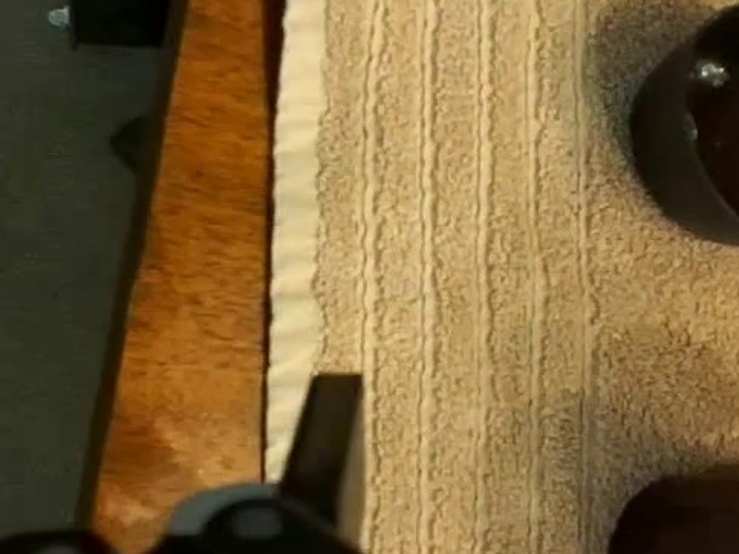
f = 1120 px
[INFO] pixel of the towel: 473,169
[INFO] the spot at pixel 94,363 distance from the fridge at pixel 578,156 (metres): Not visible
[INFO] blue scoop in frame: No
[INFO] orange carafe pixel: No orange carafe visible
